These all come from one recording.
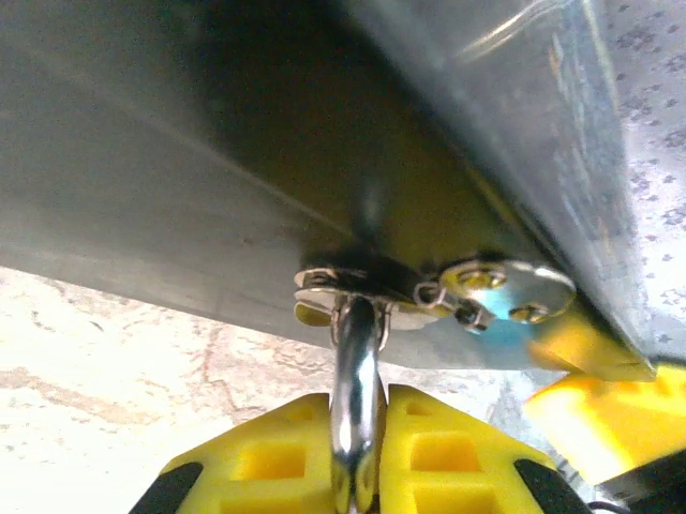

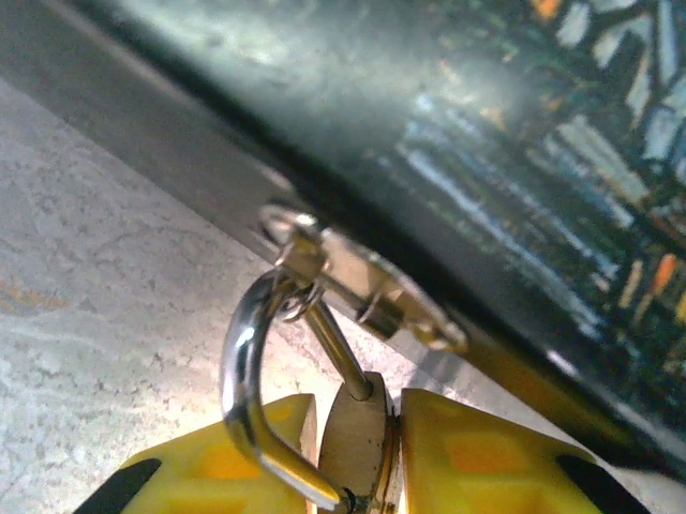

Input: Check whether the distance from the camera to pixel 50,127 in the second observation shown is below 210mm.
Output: Yep
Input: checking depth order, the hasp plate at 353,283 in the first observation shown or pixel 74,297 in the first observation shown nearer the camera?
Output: The hasp plate at 353,283 in the first observation shown
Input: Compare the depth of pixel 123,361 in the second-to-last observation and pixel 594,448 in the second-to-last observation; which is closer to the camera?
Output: Pixel 123,361 in the second-to-last observation
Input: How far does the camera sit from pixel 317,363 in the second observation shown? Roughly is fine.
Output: 114mm
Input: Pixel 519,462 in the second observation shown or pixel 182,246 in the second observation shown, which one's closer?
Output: Pixel 519,462 in the second observation shown
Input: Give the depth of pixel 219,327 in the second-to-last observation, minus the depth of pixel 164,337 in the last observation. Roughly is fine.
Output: 36mm
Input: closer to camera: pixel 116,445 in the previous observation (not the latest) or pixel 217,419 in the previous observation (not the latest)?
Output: Pixel 116,445 in the previous observation (not the latest)
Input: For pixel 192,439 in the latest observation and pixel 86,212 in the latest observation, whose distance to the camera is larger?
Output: Pixel 86,212 in the latest observation
